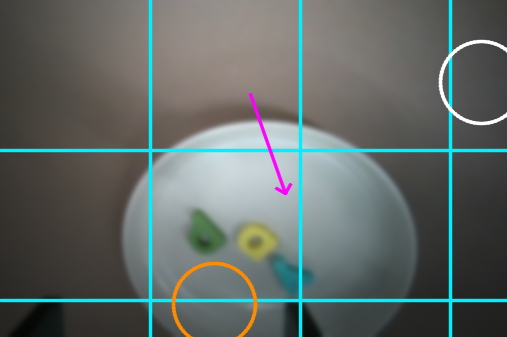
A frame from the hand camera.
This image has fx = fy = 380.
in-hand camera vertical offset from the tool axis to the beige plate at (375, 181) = Up by 0.046 m.
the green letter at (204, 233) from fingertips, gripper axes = Right by 0.014 m, up by 0.001 m and forward by 0.112 m.
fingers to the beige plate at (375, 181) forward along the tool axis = 0.073 m.
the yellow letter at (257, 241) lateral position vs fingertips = Right by 0.052 m.
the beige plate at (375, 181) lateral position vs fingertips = Right by 0.119 m.
